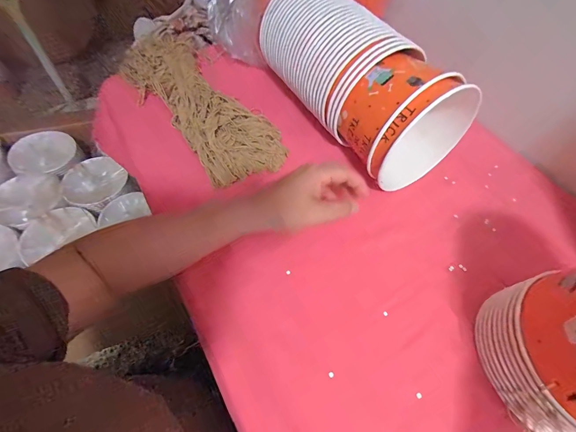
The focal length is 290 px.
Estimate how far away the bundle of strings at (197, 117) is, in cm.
49.9
